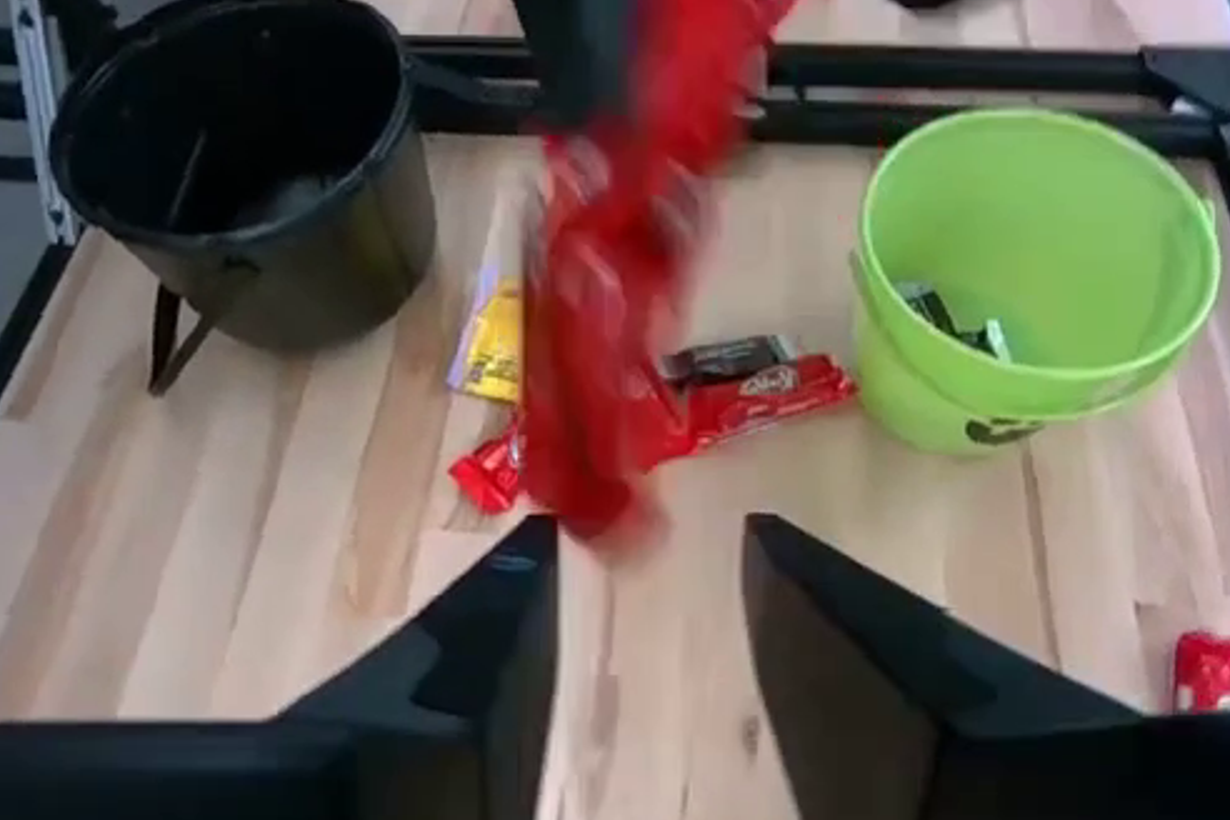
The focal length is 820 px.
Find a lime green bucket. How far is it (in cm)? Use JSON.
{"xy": [1038, 271], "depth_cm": 42.9}
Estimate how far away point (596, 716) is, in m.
0.38
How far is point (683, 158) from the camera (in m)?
0.09
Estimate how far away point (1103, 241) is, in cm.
39.1
